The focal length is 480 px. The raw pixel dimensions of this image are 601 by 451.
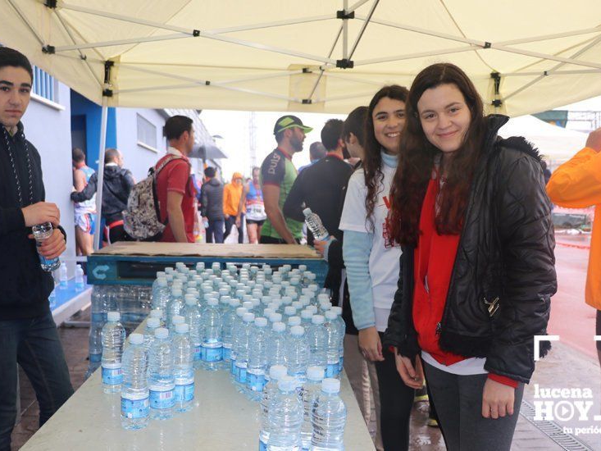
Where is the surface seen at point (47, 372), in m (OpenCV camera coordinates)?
(-1.28, 0.75, 2.35)

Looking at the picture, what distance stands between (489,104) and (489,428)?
476 centimetres

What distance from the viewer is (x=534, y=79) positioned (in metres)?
5.22

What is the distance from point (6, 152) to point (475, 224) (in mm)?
2061

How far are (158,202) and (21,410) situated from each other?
1949 millimetres

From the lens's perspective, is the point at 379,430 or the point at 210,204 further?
the point at 210,204

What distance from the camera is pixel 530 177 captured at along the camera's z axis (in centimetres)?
152

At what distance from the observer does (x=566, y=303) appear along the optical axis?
775cm

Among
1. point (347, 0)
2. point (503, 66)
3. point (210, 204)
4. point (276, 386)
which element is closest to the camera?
point (276, 386)

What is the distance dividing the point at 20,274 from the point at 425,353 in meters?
1.82

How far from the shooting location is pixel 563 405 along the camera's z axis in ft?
13.5

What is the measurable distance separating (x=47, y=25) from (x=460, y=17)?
3613 mm

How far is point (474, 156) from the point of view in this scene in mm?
1614

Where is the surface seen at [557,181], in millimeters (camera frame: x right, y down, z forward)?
(1477, -252, 2826)

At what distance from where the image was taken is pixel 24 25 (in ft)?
10.5

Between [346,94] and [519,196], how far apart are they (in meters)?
4.17

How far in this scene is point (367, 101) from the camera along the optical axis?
5683 millimetres

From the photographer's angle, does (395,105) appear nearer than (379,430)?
Yes

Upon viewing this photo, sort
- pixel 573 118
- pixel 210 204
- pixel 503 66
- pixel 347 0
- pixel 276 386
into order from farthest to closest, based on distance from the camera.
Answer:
pixel 573 118, pixel 210 204, pixel 503 66, pixel 347 0, pixel 276 386

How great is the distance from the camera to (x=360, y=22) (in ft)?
15.4

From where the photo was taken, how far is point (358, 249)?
2.21 metres

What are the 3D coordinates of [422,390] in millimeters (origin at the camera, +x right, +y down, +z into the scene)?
(1039, 1411, 4135)

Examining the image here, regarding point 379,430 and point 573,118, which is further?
point 573,118
